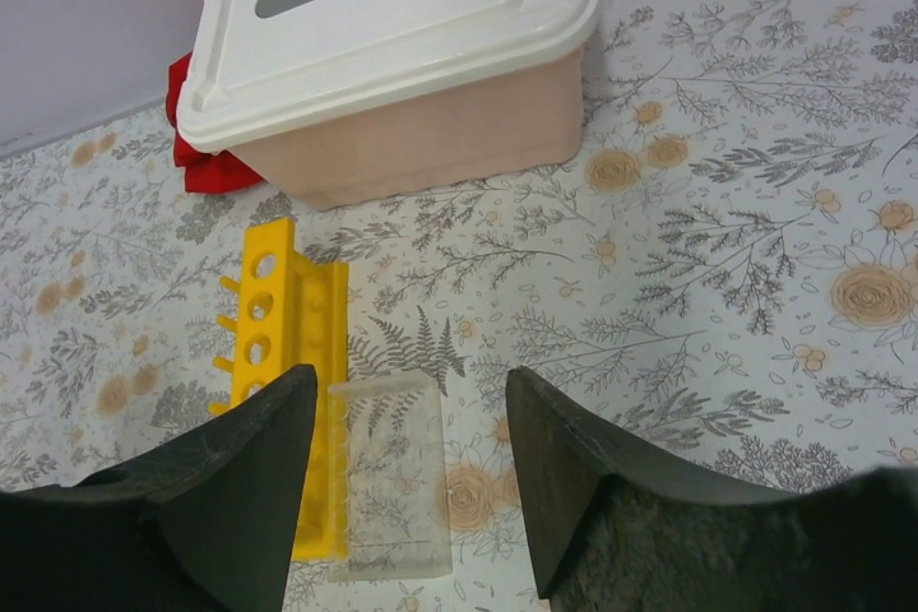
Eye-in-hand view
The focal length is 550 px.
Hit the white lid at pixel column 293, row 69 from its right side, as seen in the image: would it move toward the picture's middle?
no
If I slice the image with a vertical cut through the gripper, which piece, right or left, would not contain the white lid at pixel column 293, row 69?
right
